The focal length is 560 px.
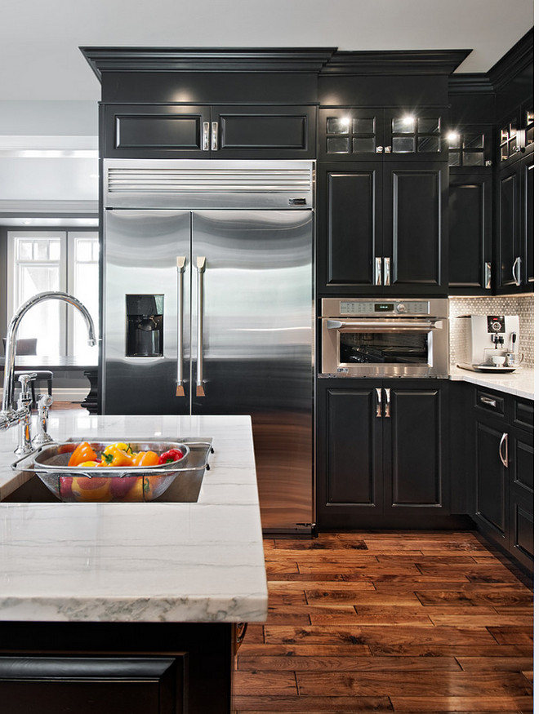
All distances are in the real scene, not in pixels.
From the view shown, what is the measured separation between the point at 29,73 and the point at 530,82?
2.91 m

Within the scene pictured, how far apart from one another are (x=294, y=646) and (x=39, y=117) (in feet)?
12.1

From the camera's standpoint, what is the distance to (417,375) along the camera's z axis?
3.31 m

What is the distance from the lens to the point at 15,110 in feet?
12.7

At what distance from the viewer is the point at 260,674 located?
1937mm

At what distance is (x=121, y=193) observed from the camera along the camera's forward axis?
10.5 feet

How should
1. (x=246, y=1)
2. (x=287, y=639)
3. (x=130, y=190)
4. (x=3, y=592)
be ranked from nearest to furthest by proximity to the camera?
(x=3, y=592) → (x=287, y=639) → (x=246, y=1) → (x=130, y=190)

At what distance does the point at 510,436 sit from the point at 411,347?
2.68ft

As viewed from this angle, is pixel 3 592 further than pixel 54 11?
No

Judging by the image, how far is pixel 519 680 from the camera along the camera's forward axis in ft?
6.27

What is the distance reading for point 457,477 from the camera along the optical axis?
332 centimetres

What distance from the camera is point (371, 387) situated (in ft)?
10.8

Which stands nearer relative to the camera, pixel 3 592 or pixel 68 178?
pixel 3 592

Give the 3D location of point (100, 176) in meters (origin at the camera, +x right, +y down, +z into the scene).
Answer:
(-0.98, -1.05, 3.23)

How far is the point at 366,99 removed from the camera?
3297 millimetres

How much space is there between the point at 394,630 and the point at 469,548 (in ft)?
3.42

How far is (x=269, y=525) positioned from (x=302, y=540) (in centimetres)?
21

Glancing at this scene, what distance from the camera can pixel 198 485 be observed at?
4.44 ft

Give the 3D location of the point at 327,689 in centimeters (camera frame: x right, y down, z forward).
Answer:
(19, 111, 186)

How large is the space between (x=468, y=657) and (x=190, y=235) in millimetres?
2447

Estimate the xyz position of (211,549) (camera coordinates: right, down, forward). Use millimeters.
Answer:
(-86, 288, 834)

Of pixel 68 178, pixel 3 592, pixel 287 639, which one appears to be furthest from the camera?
pixel 68 178

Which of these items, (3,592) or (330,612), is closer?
(3,592)
